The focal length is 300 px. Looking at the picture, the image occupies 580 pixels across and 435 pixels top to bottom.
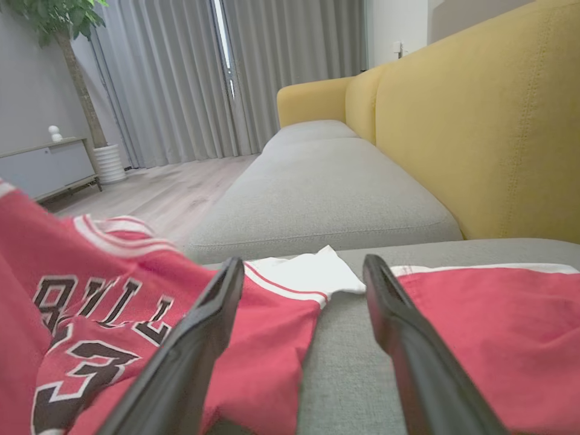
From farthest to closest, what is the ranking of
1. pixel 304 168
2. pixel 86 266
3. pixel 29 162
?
1. pixel 29 162
2. pixel 304 168
3. pixel 86 266

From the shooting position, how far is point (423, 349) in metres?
0.066

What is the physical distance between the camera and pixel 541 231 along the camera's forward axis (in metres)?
0.463

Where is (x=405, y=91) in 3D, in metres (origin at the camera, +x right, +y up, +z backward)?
(0.365, 0.399, -0.958)

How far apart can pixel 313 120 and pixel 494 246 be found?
243.9 centimetres

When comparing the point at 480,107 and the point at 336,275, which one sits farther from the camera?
the point at 480,107

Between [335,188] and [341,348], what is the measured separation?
0.489 meters

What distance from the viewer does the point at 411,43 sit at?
177.8 centimetres

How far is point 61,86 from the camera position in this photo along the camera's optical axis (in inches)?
115.12

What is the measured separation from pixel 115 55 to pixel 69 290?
4.065 meters

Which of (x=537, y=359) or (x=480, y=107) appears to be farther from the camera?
(x=480, y=107)

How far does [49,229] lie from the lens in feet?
0.821

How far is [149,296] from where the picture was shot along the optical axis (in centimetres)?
26.3

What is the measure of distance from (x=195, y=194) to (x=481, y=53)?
2.019 meters

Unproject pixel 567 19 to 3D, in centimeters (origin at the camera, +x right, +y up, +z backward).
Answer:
(37.3, 26.8, -38.5)

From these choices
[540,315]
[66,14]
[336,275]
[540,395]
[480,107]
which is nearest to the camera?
[540,395]

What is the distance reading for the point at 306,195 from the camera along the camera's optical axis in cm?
66.4

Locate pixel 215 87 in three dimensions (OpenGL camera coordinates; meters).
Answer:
(-0.836, 1.459, -3.475)

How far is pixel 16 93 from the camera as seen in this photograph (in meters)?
2.446

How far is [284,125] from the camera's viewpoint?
277.4 centimetres

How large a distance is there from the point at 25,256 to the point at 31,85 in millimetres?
3301

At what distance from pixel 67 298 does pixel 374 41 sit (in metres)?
3.160

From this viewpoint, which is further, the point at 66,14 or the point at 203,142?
the point at 203,142
